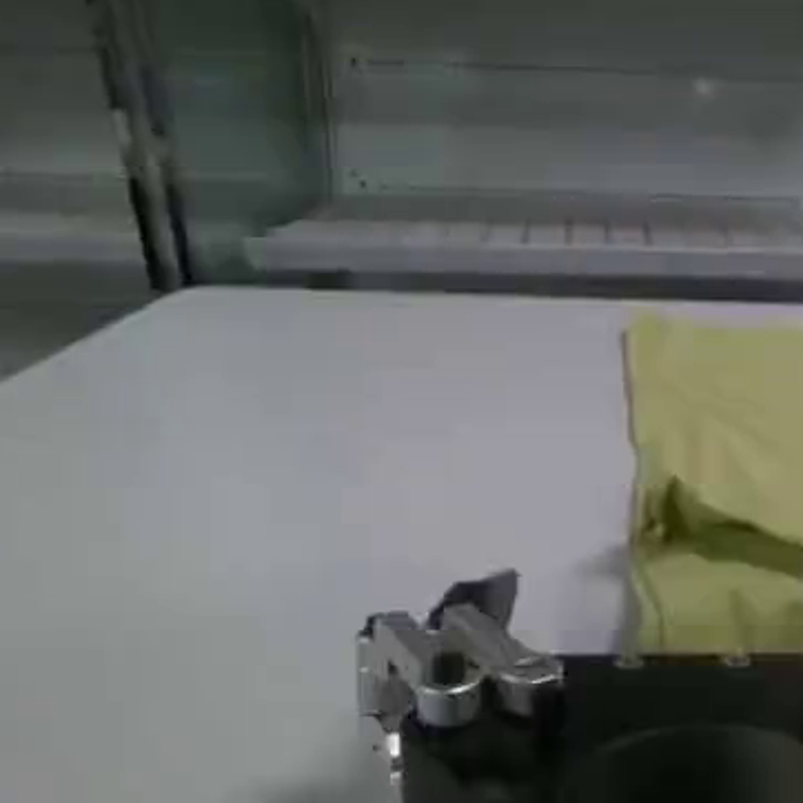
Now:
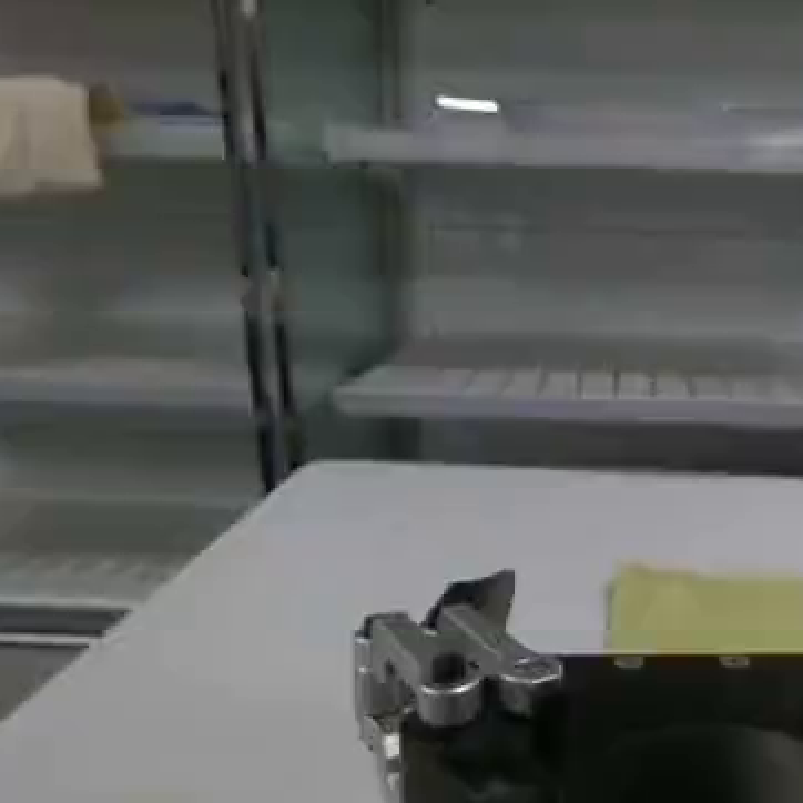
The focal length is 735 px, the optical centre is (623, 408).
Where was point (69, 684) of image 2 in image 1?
out of view
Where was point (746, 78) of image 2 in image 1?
out of view
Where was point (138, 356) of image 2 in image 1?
[14, 207]
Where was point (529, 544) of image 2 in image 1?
[446, 364]
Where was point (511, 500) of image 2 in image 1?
[429, 323]
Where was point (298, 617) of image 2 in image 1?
[136, 440]
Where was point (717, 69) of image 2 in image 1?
out of view
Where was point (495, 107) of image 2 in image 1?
out of view
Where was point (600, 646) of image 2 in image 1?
[525, 465]
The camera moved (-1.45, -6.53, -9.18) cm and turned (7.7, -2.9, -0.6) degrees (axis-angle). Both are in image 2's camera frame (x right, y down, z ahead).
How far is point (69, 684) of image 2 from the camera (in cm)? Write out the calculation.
In image 1: out of view, so can't triangulate
Estimated depth ≈ 36.6 cm
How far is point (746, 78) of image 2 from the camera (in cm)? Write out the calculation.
In image 1: out of view, so can't triangulate
Estimated depth ≈ 132.1 cm
